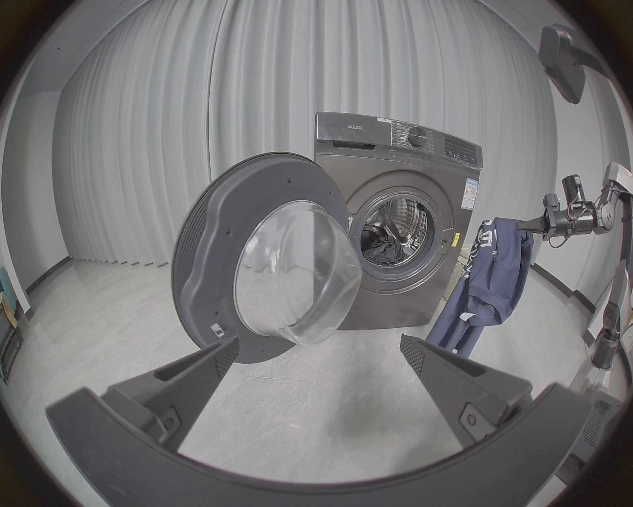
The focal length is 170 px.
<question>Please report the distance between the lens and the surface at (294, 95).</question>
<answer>71.6 cm</answer>
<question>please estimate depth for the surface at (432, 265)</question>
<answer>59.0 cm</answer>
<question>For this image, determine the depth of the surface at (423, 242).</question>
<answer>61.6 cm</answer>
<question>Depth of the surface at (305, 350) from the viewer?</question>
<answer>66.0 cm</answer>
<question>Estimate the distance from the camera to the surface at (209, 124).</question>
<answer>73.1 cm</answer>
